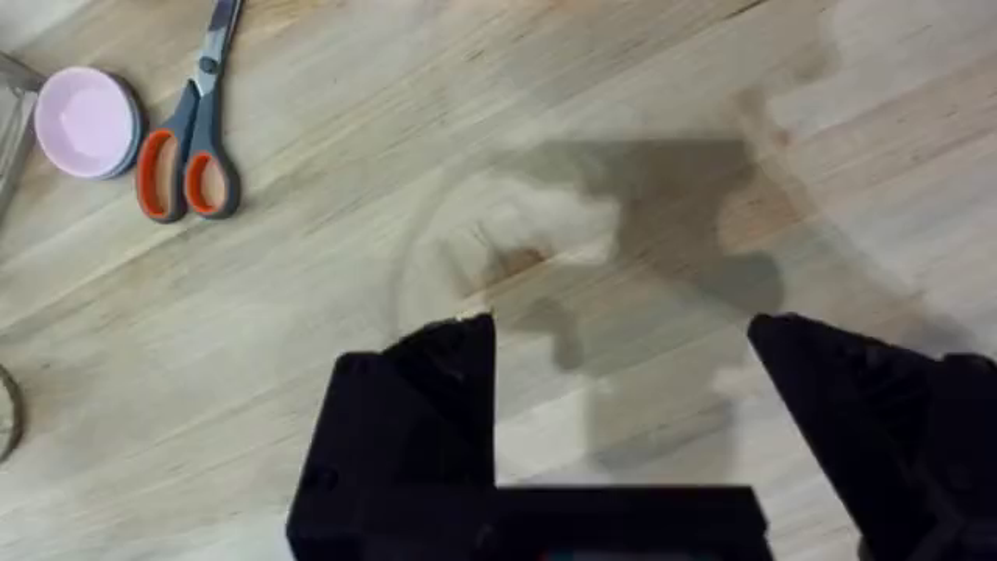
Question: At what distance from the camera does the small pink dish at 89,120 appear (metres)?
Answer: 0.422

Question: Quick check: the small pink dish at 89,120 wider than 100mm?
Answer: No

